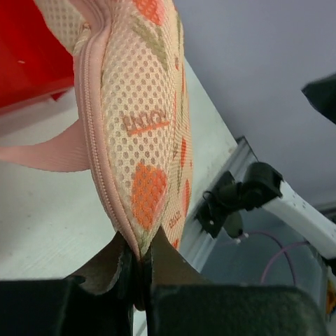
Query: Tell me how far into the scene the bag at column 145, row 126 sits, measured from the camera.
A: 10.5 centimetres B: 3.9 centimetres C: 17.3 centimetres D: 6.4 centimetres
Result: A
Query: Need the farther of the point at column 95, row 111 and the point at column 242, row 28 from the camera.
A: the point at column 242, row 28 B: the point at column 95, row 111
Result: A
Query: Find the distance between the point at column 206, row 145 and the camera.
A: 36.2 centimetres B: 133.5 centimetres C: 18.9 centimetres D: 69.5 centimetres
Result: D
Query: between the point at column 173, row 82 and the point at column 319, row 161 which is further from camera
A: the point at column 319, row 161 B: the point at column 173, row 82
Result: A
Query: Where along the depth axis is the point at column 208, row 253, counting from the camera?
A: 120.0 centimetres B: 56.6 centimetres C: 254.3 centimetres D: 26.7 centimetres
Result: B
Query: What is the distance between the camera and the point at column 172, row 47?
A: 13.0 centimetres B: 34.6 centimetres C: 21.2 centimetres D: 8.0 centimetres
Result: A
